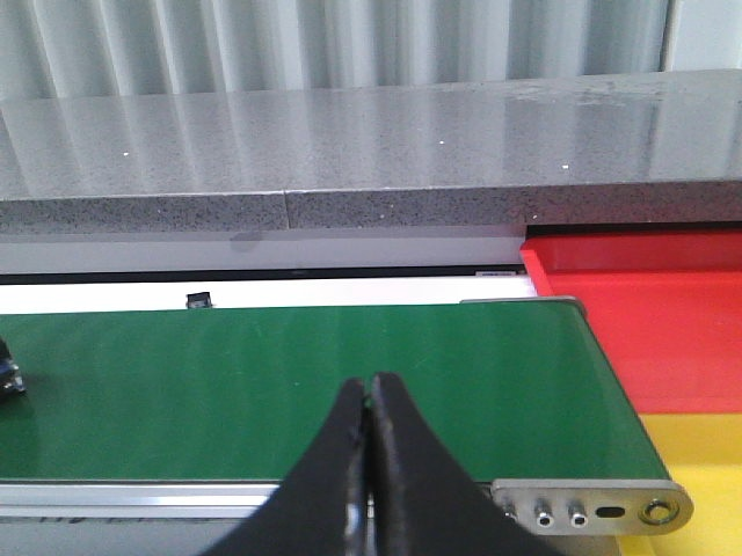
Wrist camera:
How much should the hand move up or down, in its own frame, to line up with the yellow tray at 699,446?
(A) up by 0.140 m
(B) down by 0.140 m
B
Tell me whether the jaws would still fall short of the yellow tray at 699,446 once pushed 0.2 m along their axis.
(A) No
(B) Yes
A
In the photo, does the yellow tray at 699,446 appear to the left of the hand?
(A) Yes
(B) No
B
